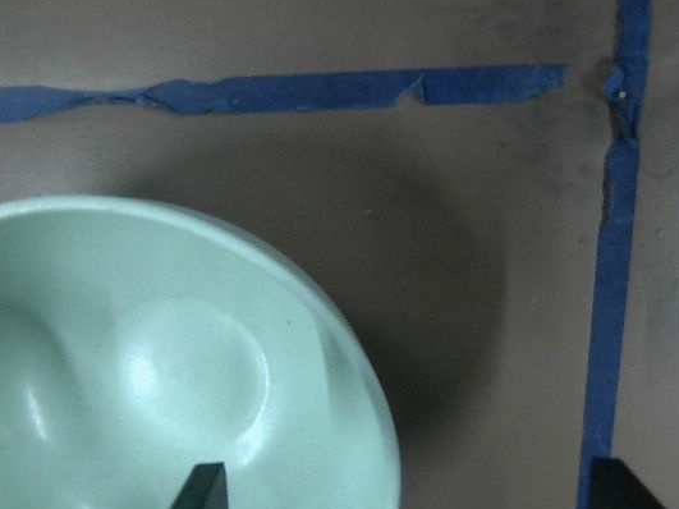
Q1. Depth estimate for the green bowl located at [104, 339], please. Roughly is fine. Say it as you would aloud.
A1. one hundred eighty-two millimetres

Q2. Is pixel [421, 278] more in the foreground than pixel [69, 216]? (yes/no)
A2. no

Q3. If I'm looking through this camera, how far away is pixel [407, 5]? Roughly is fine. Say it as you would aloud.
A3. one hundred fifty-nine millimetres

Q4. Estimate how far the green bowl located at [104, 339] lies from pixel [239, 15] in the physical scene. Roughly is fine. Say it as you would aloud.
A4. one hundred three millimetres

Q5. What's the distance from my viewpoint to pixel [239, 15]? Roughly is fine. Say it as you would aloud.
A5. one hundred sixty-three millimetres

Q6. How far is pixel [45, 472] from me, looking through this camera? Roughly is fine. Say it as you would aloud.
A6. one hundred eighty-one millimetres

